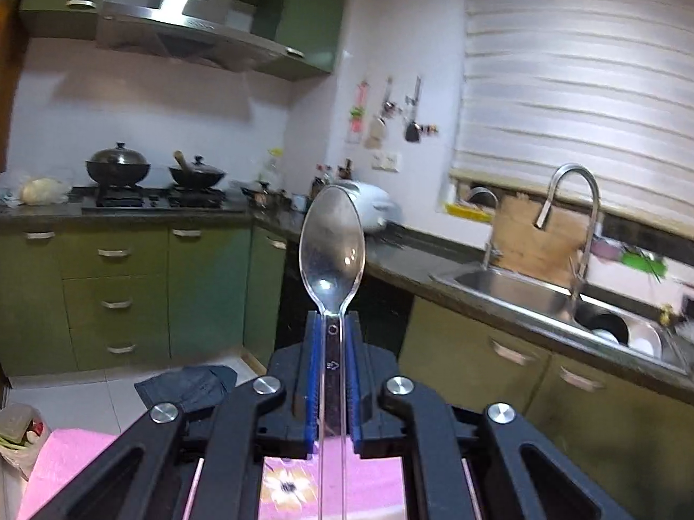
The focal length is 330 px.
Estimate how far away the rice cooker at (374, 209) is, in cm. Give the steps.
Actual size ≈ 22.6 cm
Endpoints: (358, 181), (384, 226)
Size in the image = √((384 - 358)² + (226 - 181)²) = 52 px
Depth = focal length · actual size / size in the image = 330 · 22.6 / 52 = 143.4 cm
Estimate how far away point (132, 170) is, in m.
1.193
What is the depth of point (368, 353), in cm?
9.3
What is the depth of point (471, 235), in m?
1.293
